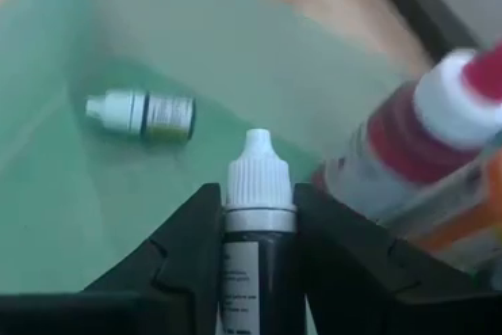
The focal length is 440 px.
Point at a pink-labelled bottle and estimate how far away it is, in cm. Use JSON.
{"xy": [444, 114], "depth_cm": 13.4}
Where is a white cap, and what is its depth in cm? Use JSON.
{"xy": [260, 185], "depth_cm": 9.7}
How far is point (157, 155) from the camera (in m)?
0.20
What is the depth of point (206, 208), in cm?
9.0
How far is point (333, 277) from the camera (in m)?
0.08
